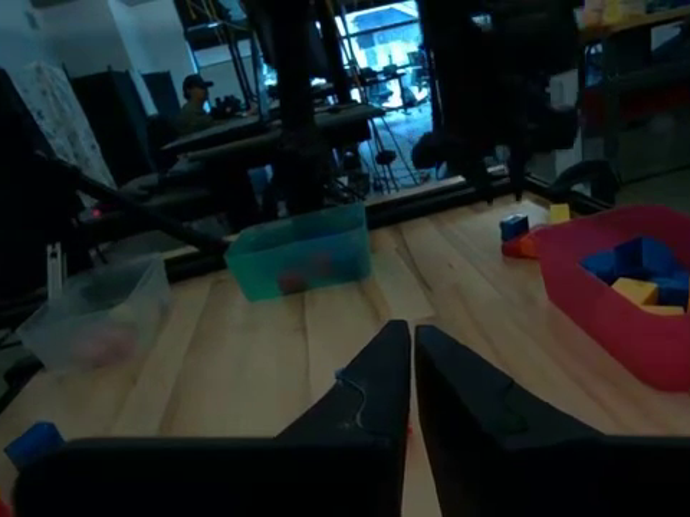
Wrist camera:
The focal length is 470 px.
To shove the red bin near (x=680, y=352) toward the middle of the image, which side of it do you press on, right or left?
Right.
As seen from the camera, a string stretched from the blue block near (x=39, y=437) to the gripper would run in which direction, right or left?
Right.
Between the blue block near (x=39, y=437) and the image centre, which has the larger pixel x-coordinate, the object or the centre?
The centre.
